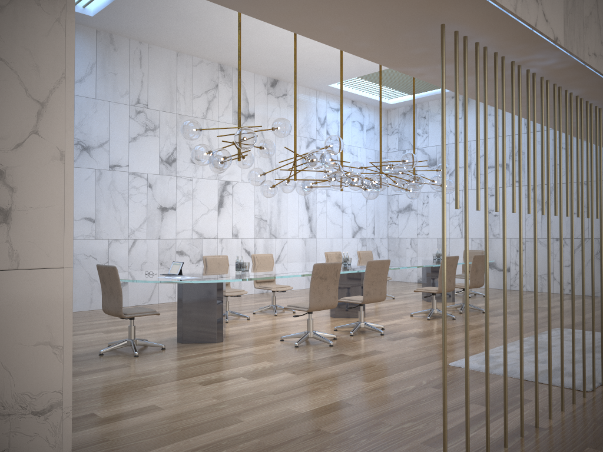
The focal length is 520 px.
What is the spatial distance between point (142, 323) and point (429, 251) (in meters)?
8.74

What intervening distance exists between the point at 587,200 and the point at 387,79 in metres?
8.92

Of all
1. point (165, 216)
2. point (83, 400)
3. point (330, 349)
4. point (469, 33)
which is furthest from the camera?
point (165, 216)

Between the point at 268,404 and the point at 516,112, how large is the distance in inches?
139

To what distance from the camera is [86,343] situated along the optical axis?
251 inches

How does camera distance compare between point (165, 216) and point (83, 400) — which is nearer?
point (83, 400)

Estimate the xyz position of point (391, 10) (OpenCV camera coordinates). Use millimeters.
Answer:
(470, -1129, 2733)

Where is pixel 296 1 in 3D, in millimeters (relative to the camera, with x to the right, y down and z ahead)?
(-25, -1131, 2630)

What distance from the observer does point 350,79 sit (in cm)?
1274

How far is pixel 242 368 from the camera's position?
5.20 metres

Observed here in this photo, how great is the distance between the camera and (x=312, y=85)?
1281 centimetres

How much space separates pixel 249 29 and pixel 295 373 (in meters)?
6.61

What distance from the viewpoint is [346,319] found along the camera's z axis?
822cm

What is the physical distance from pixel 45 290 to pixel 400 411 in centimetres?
332

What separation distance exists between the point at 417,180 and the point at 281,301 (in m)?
3.64

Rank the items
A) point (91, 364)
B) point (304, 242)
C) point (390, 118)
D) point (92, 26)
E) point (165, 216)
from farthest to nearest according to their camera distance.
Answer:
point (390, 118) > point (304, 242) > point (165, 216) > point (92, 26) > point (91, 364)

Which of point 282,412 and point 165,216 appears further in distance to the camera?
point 165,216

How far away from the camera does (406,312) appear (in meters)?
8.98

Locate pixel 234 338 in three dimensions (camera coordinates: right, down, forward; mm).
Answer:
(-859, 1443, 6715)

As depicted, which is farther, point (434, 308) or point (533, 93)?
point (434, 308)

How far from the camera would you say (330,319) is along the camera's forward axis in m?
8.22

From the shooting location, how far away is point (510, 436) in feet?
11.2

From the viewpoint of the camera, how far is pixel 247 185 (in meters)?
11.6
